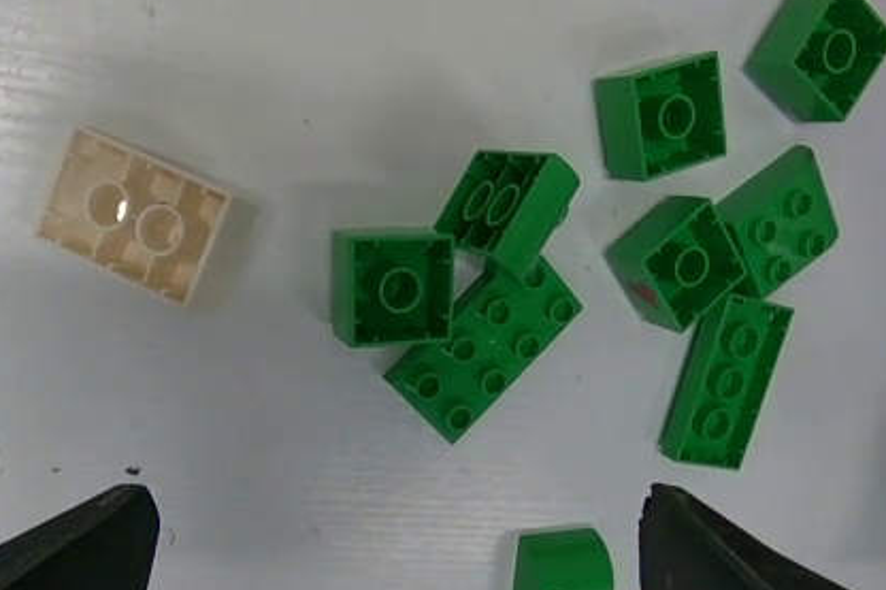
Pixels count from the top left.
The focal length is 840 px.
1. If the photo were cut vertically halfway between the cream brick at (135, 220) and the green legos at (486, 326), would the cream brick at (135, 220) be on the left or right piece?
left
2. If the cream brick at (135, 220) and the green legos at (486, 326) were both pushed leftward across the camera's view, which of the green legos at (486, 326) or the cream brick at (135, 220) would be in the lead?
the cream brick
